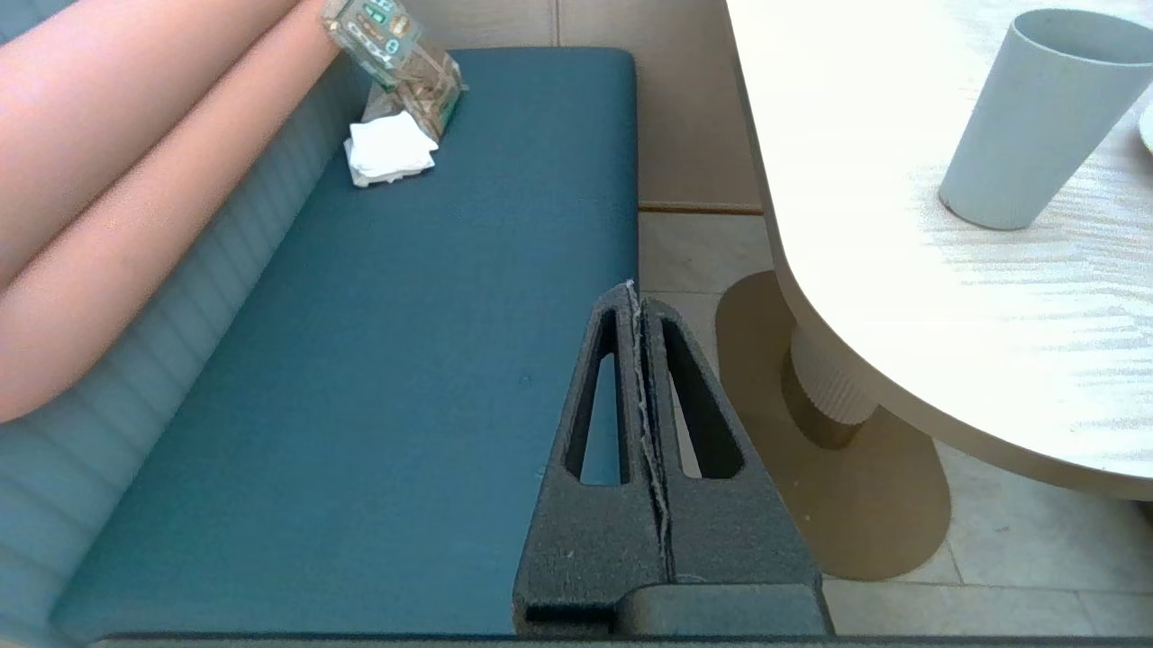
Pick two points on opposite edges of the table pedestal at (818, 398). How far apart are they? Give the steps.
Real span: about 71.5 cm
Edges: (752, 276), (911, 569)
Span in the image = sqrt((911 - 752)^2 + (569 - 276)^2) = 333 px
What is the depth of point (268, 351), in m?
0.747
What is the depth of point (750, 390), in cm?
122.4
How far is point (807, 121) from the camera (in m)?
0.490
